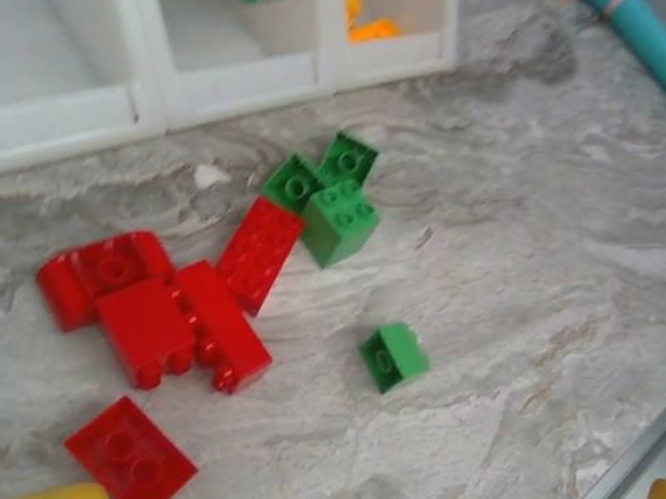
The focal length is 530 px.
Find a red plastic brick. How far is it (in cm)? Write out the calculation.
Location: (121, 448)
Edge pixels: (93, 419), (170, 498)
Size in the image = √((170 − 93)² + (498 − 419)²) = 110 px
Actual size ≈ 4.8 cm
Depth = focal length × actual size ÷ size in the image = 530 × 4.8 ÷ 110 = 23.1 cm
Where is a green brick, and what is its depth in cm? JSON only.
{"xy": [341, 220], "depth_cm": 29.9}
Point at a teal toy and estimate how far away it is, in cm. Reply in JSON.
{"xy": [649, 37], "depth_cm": 59.2}
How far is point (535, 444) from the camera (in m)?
0.34
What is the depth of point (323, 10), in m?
0.33
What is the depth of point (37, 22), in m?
0.33
